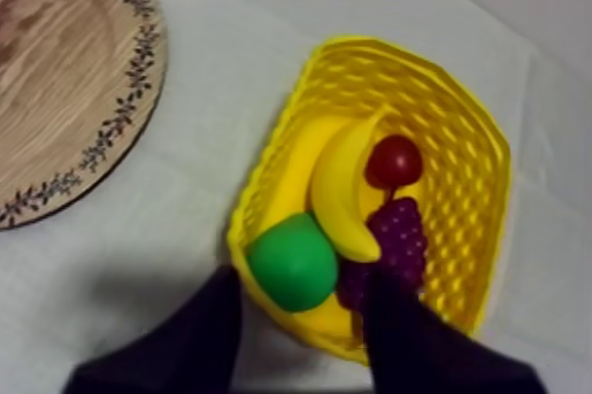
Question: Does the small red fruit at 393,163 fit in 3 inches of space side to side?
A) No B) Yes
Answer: B)

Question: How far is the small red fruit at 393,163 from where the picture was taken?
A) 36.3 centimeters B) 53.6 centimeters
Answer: A)

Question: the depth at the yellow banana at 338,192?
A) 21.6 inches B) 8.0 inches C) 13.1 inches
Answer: C)

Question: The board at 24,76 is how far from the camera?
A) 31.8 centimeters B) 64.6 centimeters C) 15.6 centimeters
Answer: A)

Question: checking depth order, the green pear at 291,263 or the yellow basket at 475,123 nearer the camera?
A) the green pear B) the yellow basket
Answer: A)

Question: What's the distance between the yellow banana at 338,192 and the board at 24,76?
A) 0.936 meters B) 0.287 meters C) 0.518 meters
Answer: B)

